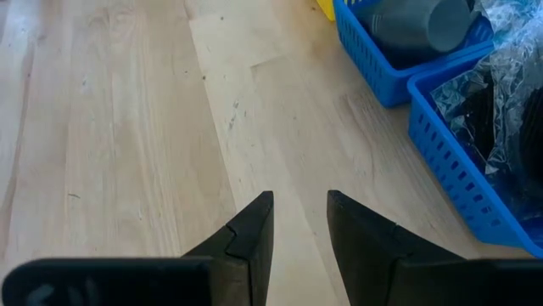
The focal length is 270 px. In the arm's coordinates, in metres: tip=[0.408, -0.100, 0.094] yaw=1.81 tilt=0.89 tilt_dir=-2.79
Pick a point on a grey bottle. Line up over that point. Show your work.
Grey bottle: at (425, 25)
Spot straight below the gripper: (307, 248)
Gap right in the image ≈ 0.075 m
Gap up in the image ≈ 0.100 m
Image right, in the arm's axes = (cos(yaw), sin(yaw)) = (cos(1.81), sin(1.81)) = (-0.237, 0.972)
Image up, in the arm's axes = (-sin(yaw), cos(yaw)) = (-0.972, -0.237)
Move = gap right × image right + gap up × image up = 0.075 × (-0.237, 0.972) + 0.100 × (-0.972, -0.237) = (-0.115, 0.049) m
New position = tip + move = (0.408, -0.100) + (-0.115, 0.049) = (0.293, -0.051) m
Distance to move = √((-0.115)² + 0.049²) = 0.125 m
Already lined up (within 0.02 m)? 0.125 ≥ 0.02, so no
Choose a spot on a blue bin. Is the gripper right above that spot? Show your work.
Blue bin: at (382, 72)
Spot straight below the gripper: (307, 248)
Gap right in the image ≈ 0.059 m
Gap up in the image ≈ 0.104 m
Image right, in the arm's axes = (cos(yaw), sin(yaw)) = (cos(1.81), sin(1.81)) = (-0.237, 0.972)
Image up, in the arm's axes = (-sin(yaw), cos(yaw)) = (-0.972, -0.237)
Move = gap right × image right + gap up × image up = 0.059 × (-0.237, 0.972) + 0.104 × (-0.972, -0.237) = (-0.115, 0.033) m
New position = tip + move = (0.408, -0.100) + (-0.115, 0.033) = (0.293, -0.067) m
Distance to move = √((-0.115)² + 0.033²) = 0.120 m
Lined up (within 0.02 m)? 0.120 ≥ 0.02, so no
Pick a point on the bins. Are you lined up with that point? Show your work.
Bins: at (462, 174)
Spot straight below the gripper: (307, 248)
Gap right in the image ≈ 0.092 m
Gap up in the image ≈ 0.029 m
Image right, in the arm's axes = (cos(yaw), sin(yaw)) = (cos(1.81), sin(1.81)) = (-0.237, 0.972)
Image up, in the arm's axes = (-sin(yaw), cos(yaw)) = (-0.972, -0.237)
Move = gap right × image right + gap up × image up = 0.092 × (-0.237, 0.972) + 0.029 × (-0.972, -0.237) = (-0.050, 0.083) m
New position = tip + move = (0.408, -0.100) + (-0.050, 0.083) = (0.358, -0.017) m
Distance to move = √((-0.050)² + 0.083²) = 0.097 m
Lined up (within 0.02 m)? 0.097 ≥ 0.02, so no
